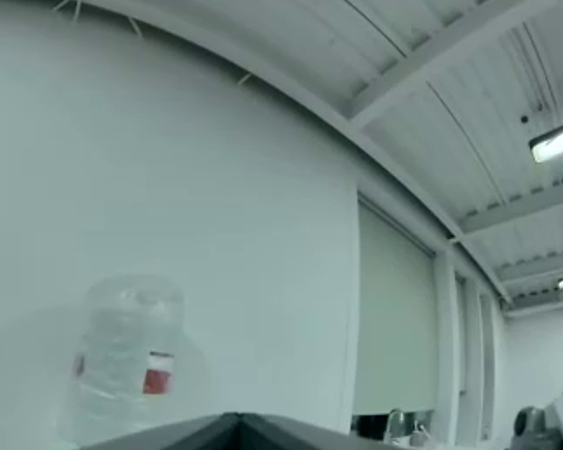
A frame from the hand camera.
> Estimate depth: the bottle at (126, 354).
Looks like 45.7 centimeters.
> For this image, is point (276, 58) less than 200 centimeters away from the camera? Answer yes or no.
Yes.
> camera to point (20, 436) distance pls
Roughly 36.0 centimeters.
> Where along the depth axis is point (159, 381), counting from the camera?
About 48.6 centimeters from the camera.
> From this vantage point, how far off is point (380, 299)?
Estimated at 187.5 centimeters.
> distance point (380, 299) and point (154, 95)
approx 191.3 centimeters
